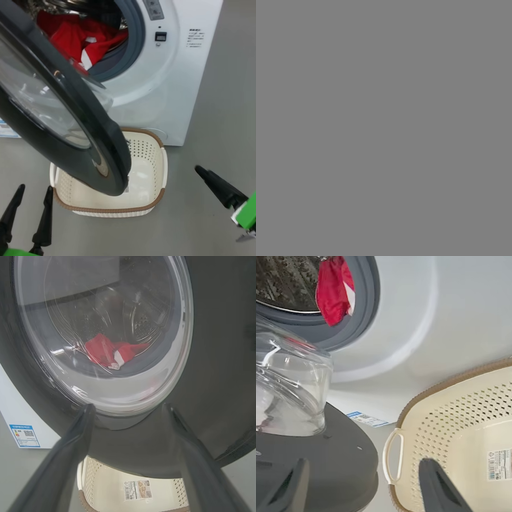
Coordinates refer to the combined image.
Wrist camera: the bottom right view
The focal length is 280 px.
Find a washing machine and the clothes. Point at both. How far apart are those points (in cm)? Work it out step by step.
Washing machine: at (504, 301), depth ≈ 29.7 cm
Clothes: at (335, 290), depth ≈ 44.7 cm
Difference in the image plane ≈ 20.8 cm
Depth difference = 44.7 − 29.7 = 15.0 cm
Total distance = √(difference in the image plane² + depth difference²) = √(20.8² + 15.0²) = 25.6 cm
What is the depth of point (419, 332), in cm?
38.4
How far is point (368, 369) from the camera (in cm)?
51.5
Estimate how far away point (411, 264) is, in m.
0.292
